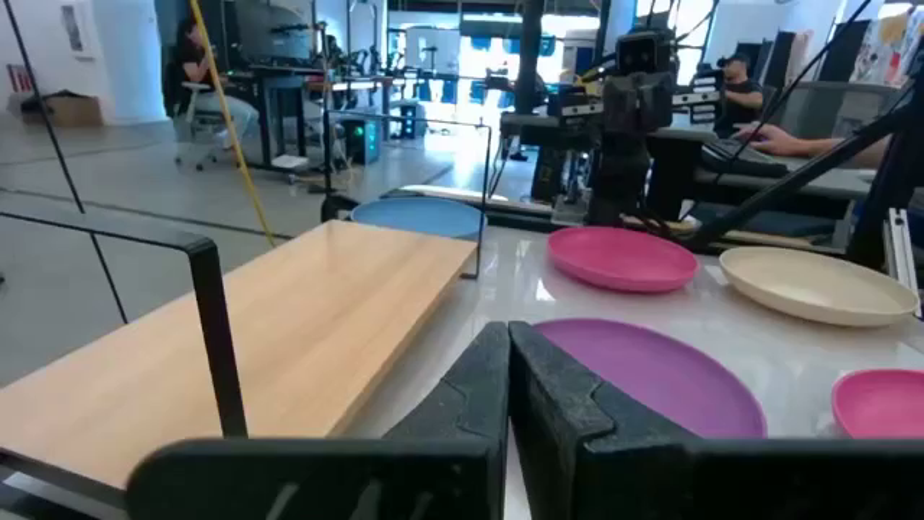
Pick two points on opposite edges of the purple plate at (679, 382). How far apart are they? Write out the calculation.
Real span ≈ 17.8 cm
Edges: (571, 319), (766, 432)
Span in the image = √((766 − 571)² + (432 − 319)²) = 225 px
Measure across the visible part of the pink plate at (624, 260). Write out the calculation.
Real span ≈ 18.5 cm
Edges: (549, 246), (695, 273)
Span in the image = √((695 − 549)² + (273 − 246)²) = 148 px
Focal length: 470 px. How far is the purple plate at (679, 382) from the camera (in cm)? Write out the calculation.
Depth = focal length × real span / span in the image = 470 × 17.8 / 225 = 37.2 cm
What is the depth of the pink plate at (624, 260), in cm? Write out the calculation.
Depth = focal length × real span / span in the image = 470 × 18.5 / 148 = 58.8 cm
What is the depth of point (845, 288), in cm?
57.7
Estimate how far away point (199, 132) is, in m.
4.013
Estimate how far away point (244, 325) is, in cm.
36.4
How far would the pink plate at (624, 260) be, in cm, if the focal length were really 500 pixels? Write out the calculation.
Depth = focal length × real span / span in the image = 500 × 18.5 / 148 = 62.5 cm
